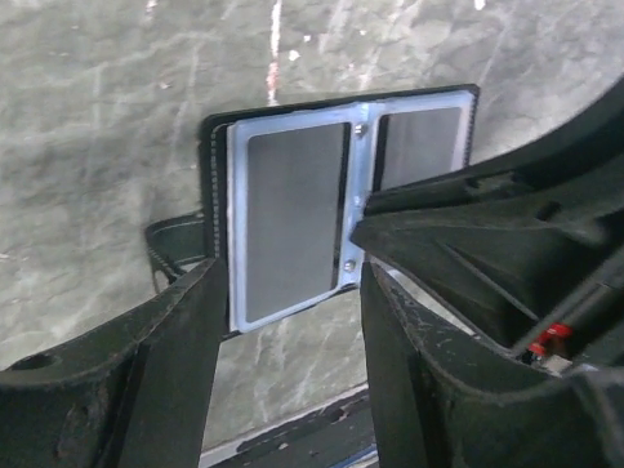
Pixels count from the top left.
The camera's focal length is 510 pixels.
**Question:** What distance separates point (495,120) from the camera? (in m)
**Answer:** 0.291 m.

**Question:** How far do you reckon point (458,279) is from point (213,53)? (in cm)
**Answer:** 12.9 cm.

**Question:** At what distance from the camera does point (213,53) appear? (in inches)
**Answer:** 7.1 in.

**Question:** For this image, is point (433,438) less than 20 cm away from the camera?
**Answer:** Yes.

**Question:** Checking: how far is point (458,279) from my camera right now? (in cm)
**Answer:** 20.5 cm.

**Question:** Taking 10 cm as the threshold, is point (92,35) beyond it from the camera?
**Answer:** Yes.

